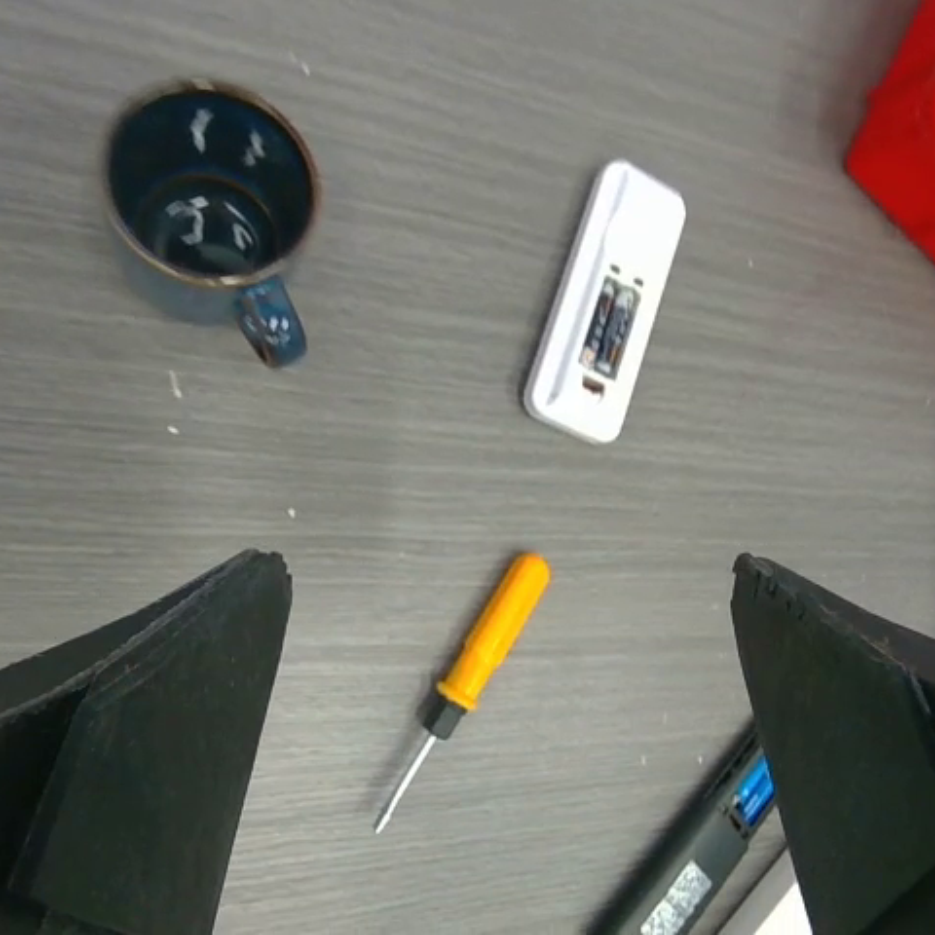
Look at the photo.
> If the handle at (271,326) should be pushed toward the screwdriver at (526,579), do the fingers go on its left or right side in the camera image?
Left.
> Which direction, right or left as seen by the camera, moves the dark blue cup at (209,174) horizontally farther from the screwdriver at (526,579)?
Left.
> If this image were spun half a turn, would the gripper appear right of the handle at (271,326)?
No.
